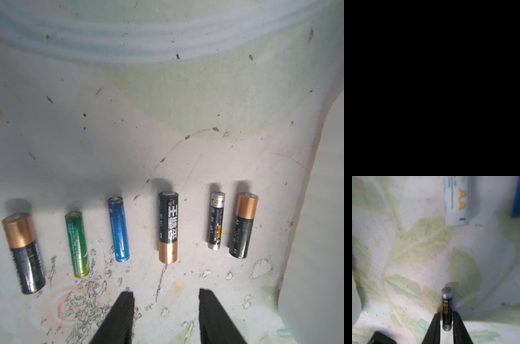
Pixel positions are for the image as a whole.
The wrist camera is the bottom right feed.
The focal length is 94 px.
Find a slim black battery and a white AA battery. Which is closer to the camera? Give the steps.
Slim black battery: pixel (447, 307), depth ≈ 8.0 cm
White AA battery: pixel (457, 205), depth ≈ 4.7 cm
Compare the depths: 4.7 < 8.0
Closer to the camera: white AA battery
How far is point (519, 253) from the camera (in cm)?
6.3
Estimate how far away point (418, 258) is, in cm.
7.4
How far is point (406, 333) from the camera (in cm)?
11.5
